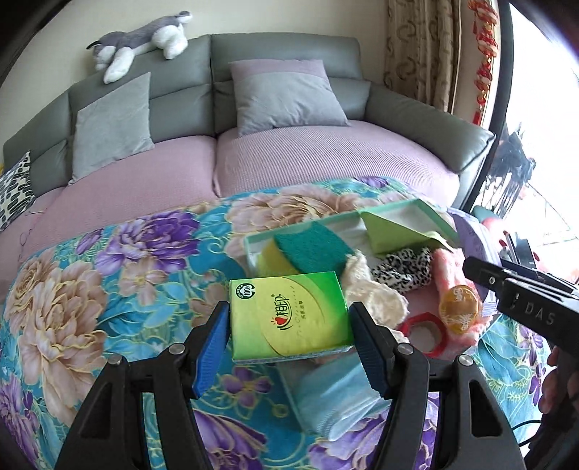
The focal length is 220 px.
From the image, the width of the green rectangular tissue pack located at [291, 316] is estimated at 2.4 in.
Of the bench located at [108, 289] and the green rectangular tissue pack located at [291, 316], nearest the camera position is the green rectangular tissue pack.
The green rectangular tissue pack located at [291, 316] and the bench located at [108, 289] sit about 11.6 in from each other.
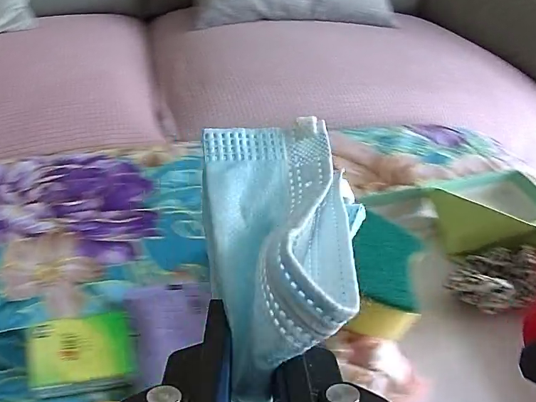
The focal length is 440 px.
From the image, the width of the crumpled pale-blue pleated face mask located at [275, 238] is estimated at 1.4 in.
